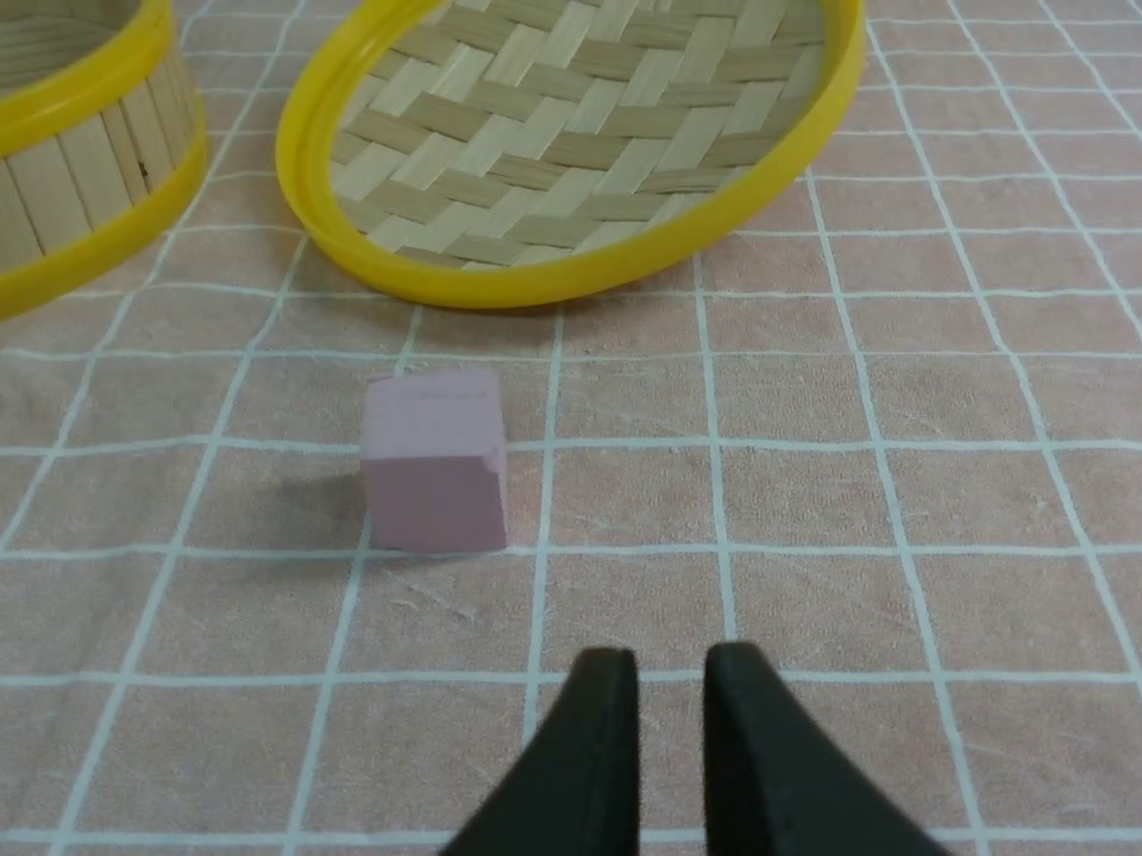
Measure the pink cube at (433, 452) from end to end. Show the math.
Physical size ≈ 4.7 cm
Opposite edges: (429, 373), (438, 551)
Size in pixels = √((438 - 429)² + (551 - 373)²) = 178 px
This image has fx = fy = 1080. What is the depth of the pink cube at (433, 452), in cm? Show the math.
Distance = focal length × physical size / size in pixels = 1080 × 4.7 / 178 = 28.5 cm
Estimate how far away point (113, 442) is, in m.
0.318
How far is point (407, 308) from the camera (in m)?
0.368
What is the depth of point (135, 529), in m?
0.293
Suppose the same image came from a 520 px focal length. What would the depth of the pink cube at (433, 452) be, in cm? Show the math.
Distance = focal length × physical size / size in pixels = 520 × 4.7 / 178 = 13.7 cm
